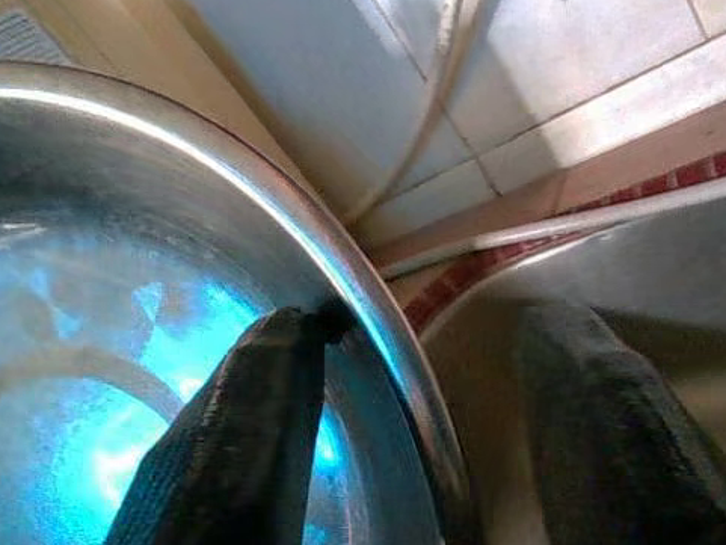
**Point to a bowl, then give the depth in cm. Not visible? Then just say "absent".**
x=26, y=396, 12.5 cm

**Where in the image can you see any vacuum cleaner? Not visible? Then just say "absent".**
absent

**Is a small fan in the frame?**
No.

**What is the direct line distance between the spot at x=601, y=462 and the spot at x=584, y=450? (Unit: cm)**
0.3

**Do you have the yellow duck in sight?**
No.

